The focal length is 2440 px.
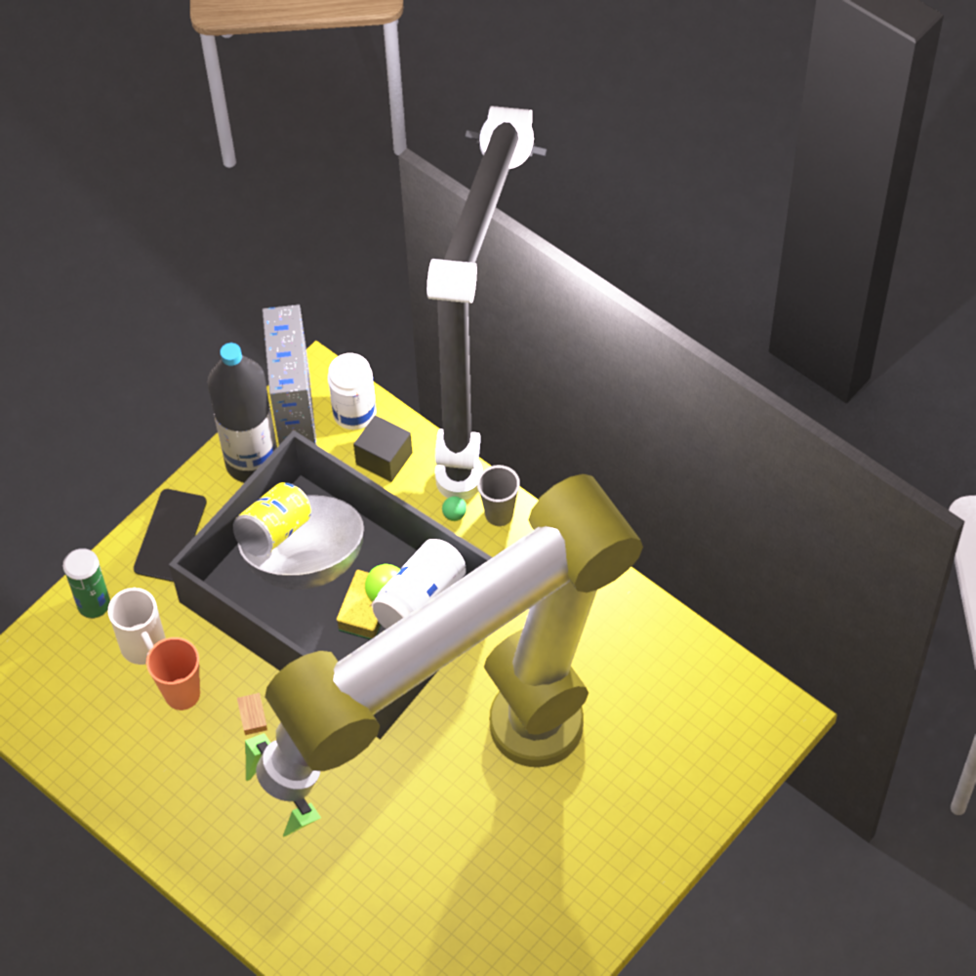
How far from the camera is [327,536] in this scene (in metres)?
3.83

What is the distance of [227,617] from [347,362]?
0.47m

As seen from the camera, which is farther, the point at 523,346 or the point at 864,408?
the point at 864,408

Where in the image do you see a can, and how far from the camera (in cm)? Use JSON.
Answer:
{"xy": [87, 583], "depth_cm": 370.2}

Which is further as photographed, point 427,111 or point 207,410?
point 427,111

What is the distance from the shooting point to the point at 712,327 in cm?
516.5

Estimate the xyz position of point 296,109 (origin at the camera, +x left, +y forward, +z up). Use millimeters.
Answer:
(432, 5499, 852)

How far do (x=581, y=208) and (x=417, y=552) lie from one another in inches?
71.62

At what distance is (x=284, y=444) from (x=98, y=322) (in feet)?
4.95

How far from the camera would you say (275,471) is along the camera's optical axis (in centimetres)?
383.7

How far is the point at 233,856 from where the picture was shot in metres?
3.59

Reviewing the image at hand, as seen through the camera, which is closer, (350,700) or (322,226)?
(350,700)

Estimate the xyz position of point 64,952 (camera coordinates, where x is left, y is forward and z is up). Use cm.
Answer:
(77.5, 447.3, -85.0)

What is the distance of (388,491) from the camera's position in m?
3.77

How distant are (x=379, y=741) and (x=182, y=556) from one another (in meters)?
0.41

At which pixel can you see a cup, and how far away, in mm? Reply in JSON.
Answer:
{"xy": [499, 494], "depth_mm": 3874}

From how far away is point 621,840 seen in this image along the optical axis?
358.9 cm

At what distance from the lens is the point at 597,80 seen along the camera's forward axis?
5.52 meters

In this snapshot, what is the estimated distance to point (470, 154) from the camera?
5.42m
